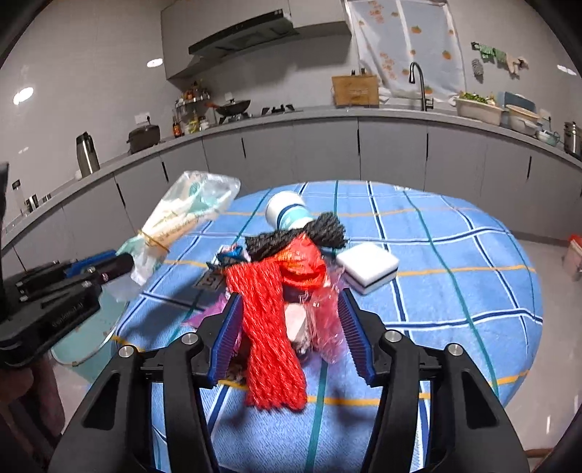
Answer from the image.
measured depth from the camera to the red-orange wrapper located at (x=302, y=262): 8.3 inches
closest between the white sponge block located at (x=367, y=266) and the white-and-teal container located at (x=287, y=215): The white sponge block
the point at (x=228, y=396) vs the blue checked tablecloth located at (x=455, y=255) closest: The point at (x=228, y=396)
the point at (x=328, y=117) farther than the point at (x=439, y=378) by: 46.0 inches
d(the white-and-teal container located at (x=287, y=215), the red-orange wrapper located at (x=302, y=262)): 4.5 inches
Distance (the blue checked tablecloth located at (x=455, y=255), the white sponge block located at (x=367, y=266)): 5.7 inches
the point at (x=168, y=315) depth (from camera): 9.0 inches
